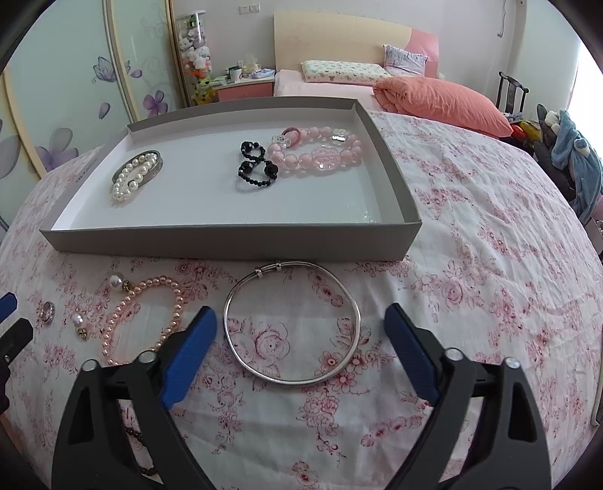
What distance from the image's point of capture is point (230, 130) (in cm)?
24.6

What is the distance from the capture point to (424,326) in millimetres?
112

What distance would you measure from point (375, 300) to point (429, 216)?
89mm

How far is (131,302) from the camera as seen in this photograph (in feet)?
0.392

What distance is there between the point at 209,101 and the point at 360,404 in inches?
84.91

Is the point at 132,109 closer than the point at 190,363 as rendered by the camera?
No

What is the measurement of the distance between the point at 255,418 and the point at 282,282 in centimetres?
7.7

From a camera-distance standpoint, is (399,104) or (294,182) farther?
(399,104)

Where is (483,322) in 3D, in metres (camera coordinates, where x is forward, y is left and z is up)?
(0.108, -0.116, -0.049)

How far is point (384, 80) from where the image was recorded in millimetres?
1014

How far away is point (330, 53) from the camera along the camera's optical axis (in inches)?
57.08

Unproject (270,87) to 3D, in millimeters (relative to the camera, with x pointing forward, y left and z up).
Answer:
(1477, 238, 1202)

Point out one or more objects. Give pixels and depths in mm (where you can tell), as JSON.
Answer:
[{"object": "silver ring", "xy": [47, 312]}, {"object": "white pearl bracelet", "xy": [132, 176]}, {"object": "grey box tray", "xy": [225, 241], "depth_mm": 119}, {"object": "pink bead bracelet", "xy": [320, 153]}, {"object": "pink pearl bracelet", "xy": [143, 317]}, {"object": "thin silver bangle", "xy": [293, 322]}]

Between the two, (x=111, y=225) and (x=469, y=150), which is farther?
(x=469, y=150)

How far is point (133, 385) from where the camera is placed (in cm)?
4.9

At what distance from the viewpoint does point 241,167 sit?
0.182m

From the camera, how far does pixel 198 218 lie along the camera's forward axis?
161mm
